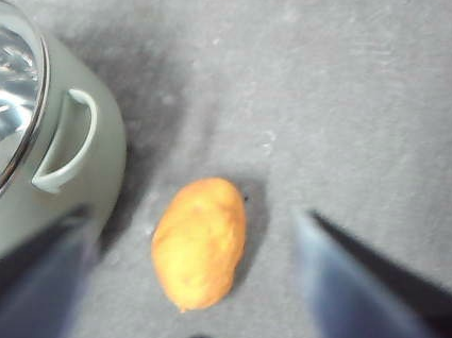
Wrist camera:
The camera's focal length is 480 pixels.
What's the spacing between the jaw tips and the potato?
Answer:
approx. 7.9 inches
